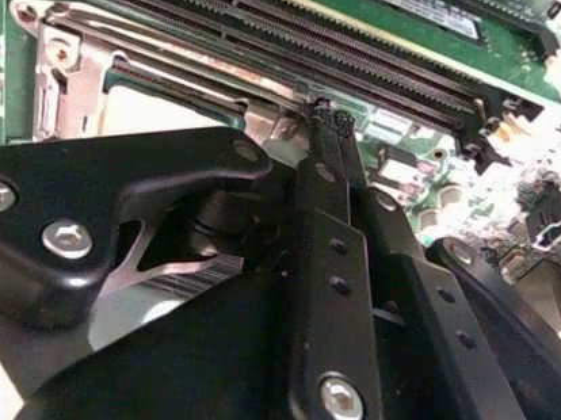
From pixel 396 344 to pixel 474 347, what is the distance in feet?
0.039

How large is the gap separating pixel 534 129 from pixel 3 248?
0.388 feet

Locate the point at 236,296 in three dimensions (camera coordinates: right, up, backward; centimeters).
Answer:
(-0.7, -1.3, -8.2)

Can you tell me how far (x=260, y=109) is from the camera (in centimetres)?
15.3

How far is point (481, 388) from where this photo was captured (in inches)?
2.98

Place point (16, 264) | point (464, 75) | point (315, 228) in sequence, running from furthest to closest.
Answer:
point (464, 75)
point (315, 228)
point (16, 264)

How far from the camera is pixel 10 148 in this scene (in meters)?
0.081

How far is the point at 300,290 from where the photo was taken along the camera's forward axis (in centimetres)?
8.0

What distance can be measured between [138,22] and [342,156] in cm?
6.6

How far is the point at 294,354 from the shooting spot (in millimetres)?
68

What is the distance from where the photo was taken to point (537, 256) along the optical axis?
190mm

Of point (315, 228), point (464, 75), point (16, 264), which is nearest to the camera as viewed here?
point (16, 264)

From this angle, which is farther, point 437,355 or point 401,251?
point 401,251

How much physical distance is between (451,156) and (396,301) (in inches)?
3.16

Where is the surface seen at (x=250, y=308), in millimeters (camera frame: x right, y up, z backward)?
(-5, -14, -81)

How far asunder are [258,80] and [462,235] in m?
0.091

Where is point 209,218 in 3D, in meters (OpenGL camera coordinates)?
(-0.015, -0.002, -0.110)

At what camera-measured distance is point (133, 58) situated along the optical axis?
5.72 inches

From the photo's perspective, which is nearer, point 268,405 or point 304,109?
point 268,405

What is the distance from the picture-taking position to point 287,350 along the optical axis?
2.76 inches

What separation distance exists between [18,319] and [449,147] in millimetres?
128

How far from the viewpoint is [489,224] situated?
182mm
